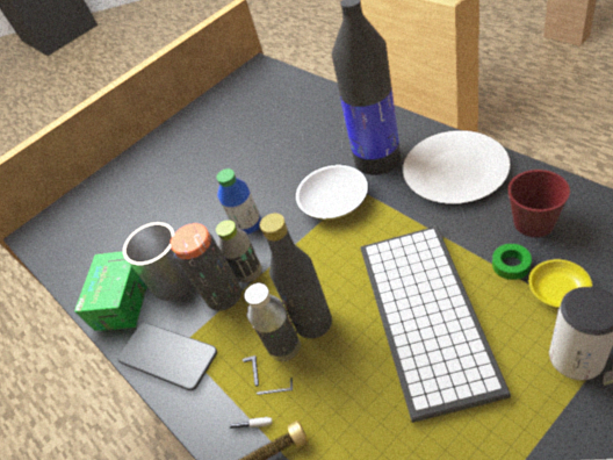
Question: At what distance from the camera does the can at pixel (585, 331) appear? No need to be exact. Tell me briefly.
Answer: Roughly 61 cm from the viewpoint.

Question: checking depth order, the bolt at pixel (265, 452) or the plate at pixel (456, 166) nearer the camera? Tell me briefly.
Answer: The bolt is nearer.

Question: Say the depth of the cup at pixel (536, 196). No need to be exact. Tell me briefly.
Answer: 86 cm.

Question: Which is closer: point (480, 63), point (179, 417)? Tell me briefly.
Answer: Should be point (179, 417).

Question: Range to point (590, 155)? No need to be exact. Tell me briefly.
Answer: Close to 195 cm.

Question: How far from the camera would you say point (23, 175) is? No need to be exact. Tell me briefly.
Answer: Roughly 112 cm.

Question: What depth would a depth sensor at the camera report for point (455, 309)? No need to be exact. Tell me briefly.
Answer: Point (455, 309) sits about 78 cm away.

